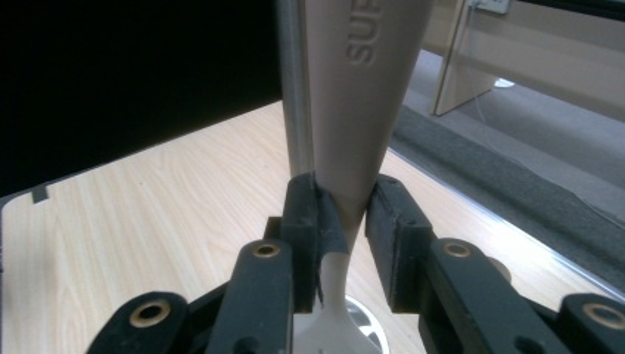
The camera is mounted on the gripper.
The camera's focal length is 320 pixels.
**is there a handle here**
Yes.

